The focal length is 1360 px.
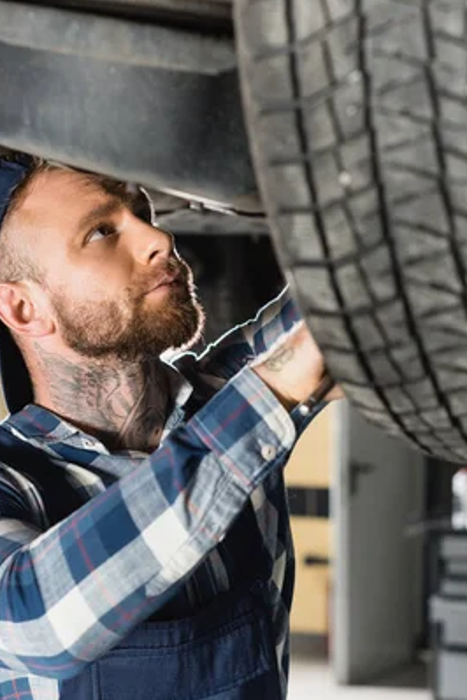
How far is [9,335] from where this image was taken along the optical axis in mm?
1303

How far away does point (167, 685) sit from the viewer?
114 centimetres

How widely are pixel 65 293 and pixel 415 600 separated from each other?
4.43 metres

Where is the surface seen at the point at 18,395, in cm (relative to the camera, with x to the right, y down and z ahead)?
(-21, 4, 133)

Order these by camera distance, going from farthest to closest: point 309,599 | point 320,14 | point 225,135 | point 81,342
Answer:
point 309,599
point 81,342
point 225,135
point 320,14

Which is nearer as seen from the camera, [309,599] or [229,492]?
[229,492]

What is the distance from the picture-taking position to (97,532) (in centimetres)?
89

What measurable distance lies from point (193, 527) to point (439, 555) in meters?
3.05

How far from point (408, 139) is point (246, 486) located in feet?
0.91

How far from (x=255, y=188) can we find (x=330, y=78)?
186 mm

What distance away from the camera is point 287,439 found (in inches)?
34.9

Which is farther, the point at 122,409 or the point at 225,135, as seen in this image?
the point at 122,409

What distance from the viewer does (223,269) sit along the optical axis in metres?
2.22

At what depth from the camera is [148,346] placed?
3.84ft

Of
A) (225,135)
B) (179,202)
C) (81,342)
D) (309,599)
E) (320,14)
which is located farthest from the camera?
(309,599)

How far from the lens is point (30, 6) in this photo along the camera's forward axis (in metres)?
0.93

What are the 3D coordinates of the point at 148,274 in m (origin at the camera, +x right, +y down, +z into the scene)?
(-0.07, -0.06, 1.15)

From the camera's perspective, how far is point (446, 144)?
0.69 meters

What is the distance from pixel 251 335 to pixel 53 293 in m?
0.25

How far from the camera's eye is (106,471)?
47.6 inches

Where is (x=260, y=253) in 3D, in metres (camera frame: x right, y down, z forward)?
(0.05, -0.16, 2.27)

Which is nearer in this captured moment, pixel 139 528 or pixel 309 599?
pixel 139 528

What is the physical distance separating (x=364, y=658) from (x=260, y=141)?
4.40 meters
